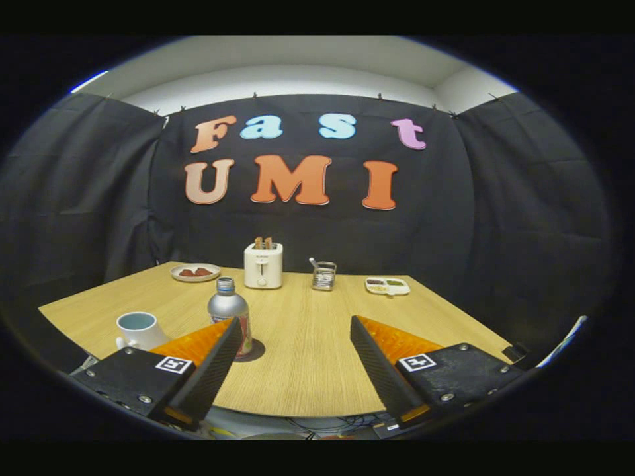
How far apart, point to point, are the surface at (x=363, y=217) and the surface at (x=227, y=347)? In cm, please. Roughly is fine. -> They're about 96 centimeters apart.
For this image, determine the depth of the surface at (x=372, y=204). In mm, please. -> The depth is 993 millimeters.
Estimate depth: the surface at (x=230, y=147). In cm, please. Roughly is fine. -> The surface at (x=230, y=147) sits about 100 centimeters away.
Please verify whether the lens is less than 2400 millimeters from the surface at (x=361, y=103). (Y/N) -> Y
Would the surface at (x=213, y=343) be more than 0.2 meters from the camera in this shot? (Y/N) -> N
